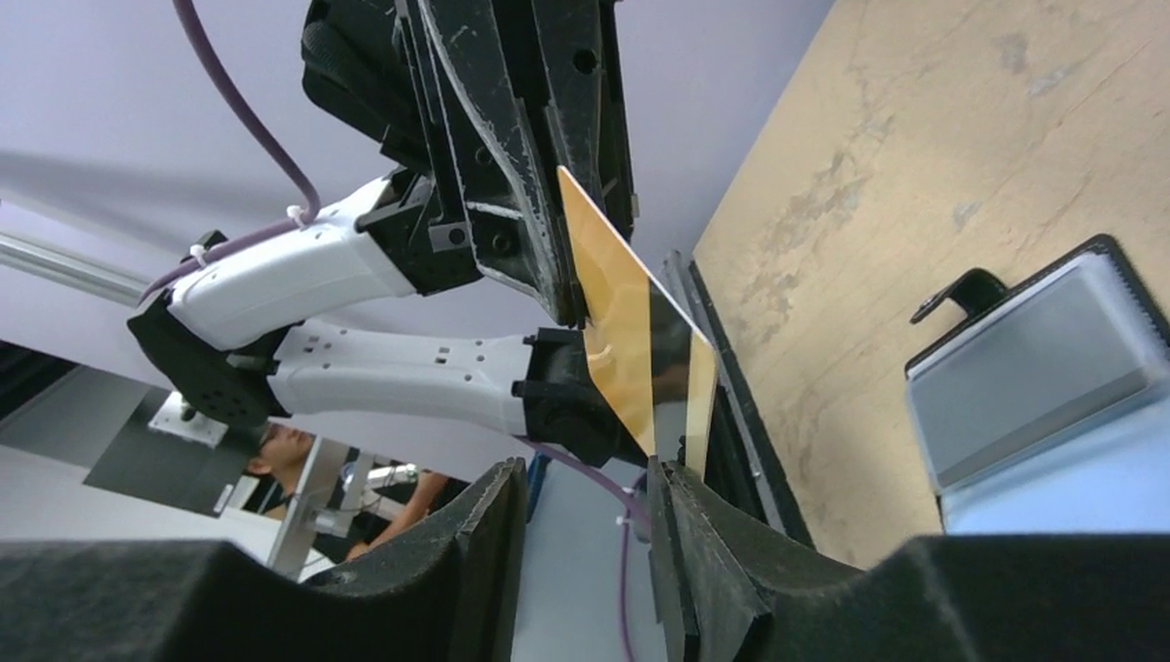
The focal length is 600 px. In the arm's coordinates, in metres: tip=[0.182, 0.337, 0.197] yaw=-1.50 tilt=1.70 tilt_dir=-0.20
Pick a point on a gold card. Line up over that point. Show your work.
Gold card: pixel (639, 337)
Going straight down, the gripper lands at: (1115, 637)
Gap right in the picture: about 0.035 m (as if seen from straight overhead; perspective puts the point's pixel left of the landing spot)
Gap up in the picture: about -0.004 m
Picture right, in the arm's axes = (cos(yaw), sin(yaw)) = (cos(-1.50), sin(-1.50)) = (0.071, -0.997)
Picture up, in the arm's axes = (-sin(yaw), cos(yaw)) = (0.997, 0.071)
Move = gap right * picture right + gap up * picture up = 0.035 * (0.071, -0.997) + (-0.004) * (0.997, 0.071) = (-0.002, -0.035) m
New position = tip + move = (0.182, 0.337) + (-0.002, -0.035) = (0.180, 0.302) m
Length of the move = sqrt((-0.002)^2 + (-0.035)^2) = 0.035 m
Lined up already (within 0.02 m)? 0.035 >= 0.02, so no
